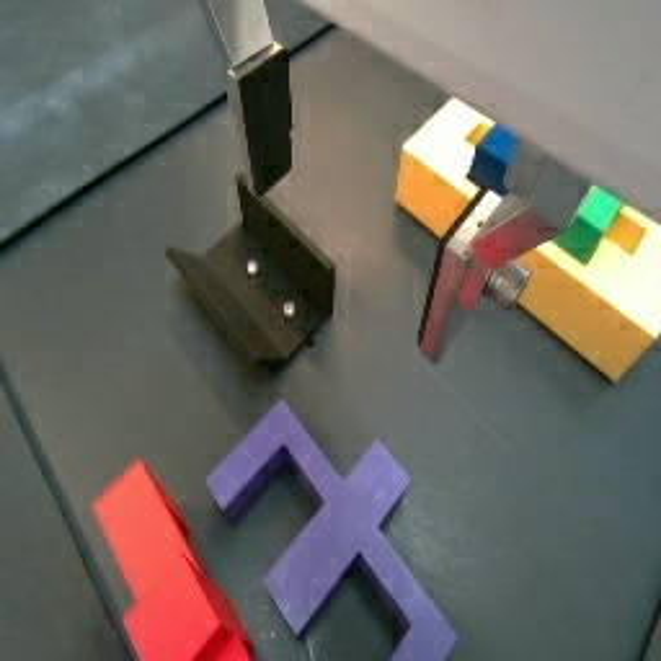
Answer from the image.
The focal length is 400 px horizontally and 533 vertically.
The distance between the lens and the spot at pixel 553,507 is 289 millimeters.
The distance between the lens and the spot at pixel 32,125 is 397 millimeters.
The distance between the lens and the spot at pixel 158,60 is 453 millimeters.
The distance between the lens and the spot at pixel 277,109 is 167 millimeters.
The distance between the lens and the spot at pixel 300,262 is 347 millimeters.
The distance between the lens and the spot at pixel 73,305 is 365 millimeters.
